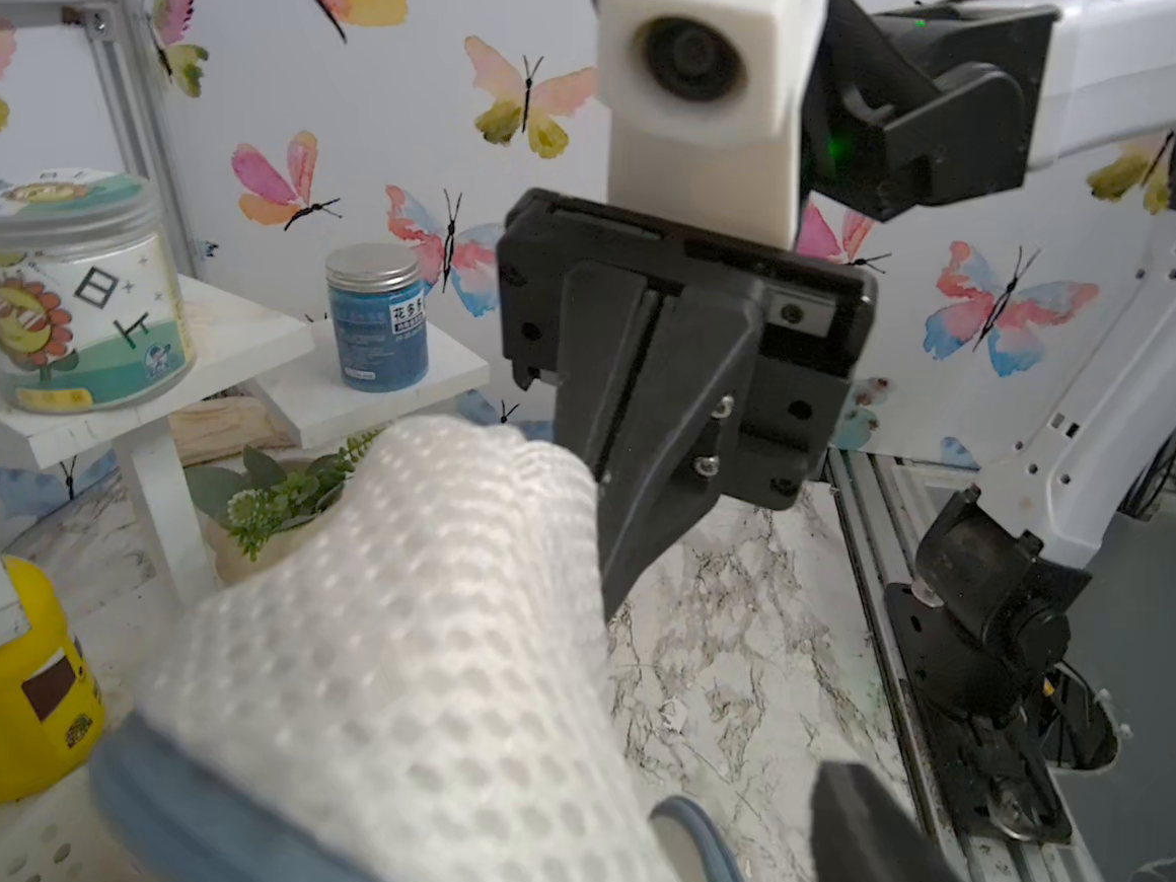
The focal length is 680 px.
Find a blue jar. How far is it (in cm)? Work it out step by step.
Pixel: (374, 270)
Endpoints: (332, 322), (424, 312)
Apparent size = √((424 - 332)² + (322 - 312)²) = 93 px
Real size ≈ 6.2 cm
Distance from the camera = focal length × real size / apparent size = 680 × 6.2 / 93 = 45.3 cm
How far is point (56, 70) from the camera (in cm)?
59.8
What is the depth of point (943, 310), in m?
0.703
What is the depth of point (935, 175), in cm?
22.6
